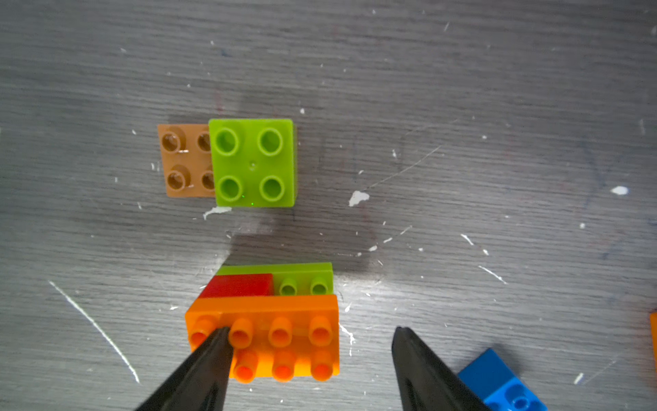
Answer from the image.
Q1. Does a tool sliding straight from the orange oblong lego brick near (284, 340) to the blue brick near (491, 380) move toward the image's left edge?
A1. no

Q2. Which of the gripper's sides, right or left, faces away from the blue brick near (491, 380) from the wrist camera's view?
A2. left

